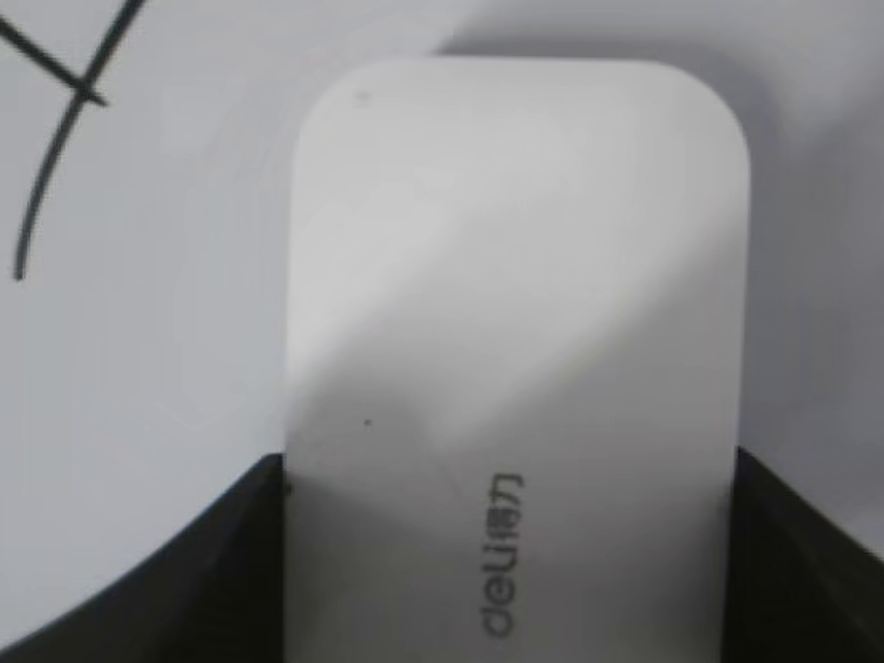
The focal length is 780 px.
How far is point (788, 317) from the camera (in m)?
0.141
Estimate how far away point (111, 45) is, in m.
0.156
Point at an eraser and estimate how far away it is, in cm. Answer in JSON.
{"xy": [514, 351], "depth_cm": 10.1}
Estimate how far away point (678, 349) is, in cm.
10.2
